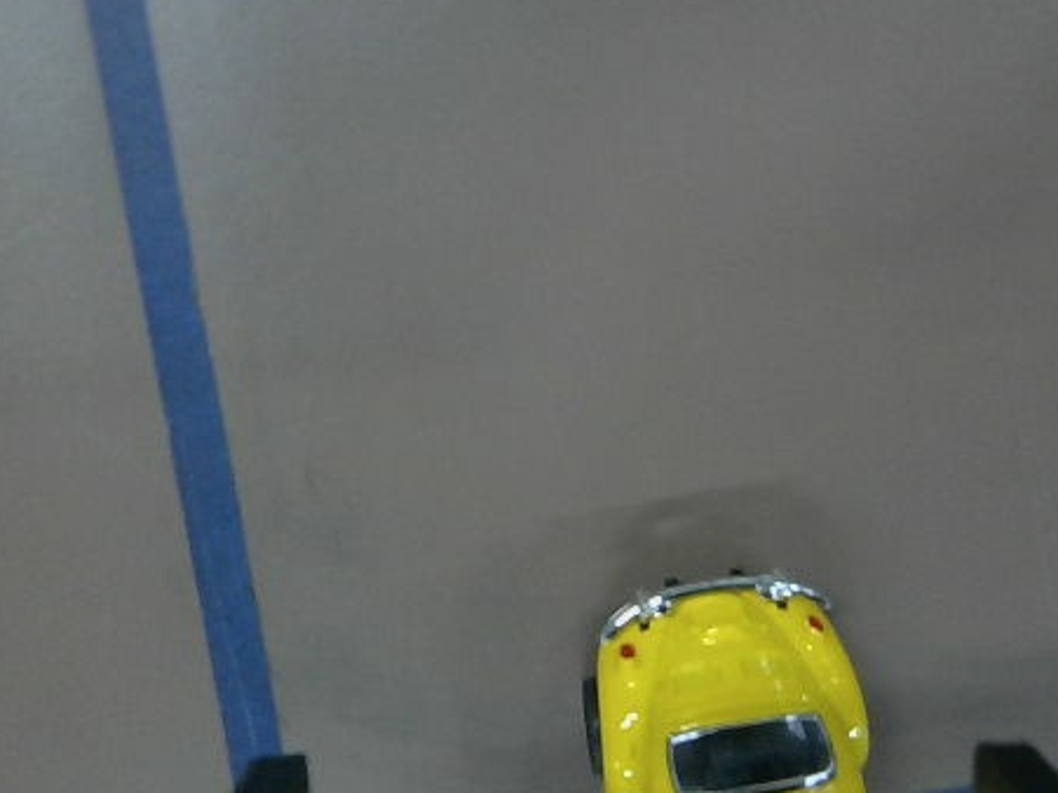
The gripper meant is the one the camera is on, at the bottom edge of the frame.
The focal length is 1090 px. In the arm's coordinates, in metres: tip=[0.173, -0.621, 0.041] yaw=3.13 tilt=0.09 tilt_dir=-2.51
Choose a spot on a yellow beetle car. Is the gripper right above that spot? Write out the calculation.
Yellow beetle car: at (723, 695)
Going straight down, the gripper lands at: (612, 709)
Offset right in the picture ≈ 0.018 m
Offset up in the picture ≈ 0.003 m
Picture right, in the arm's axes = (cos(yaw), sin(yaw)) = (cos(3.13), sin(3.13)) = (-1.000, 0.012)
Picture up, in the arm's axes = (-sin(yaw), cos(yaw)) = (-0.012, -1.000)
Move = offset right × picture right + offset up × picture up = 0.018 × (-1.000, 0.012) + 0.003 × (-0.012, -1.000) = (-0.018, -0.003) m
Target = tip + move = (0.173, -0.621) + (-0.018, -0.003) = (0.155, -0.624) m
Distance to move = √((-0.018)² + (-0.003)²) = 0.018 m
Lined up (within 0.02 m)? 0.018 < 0.02, so yes
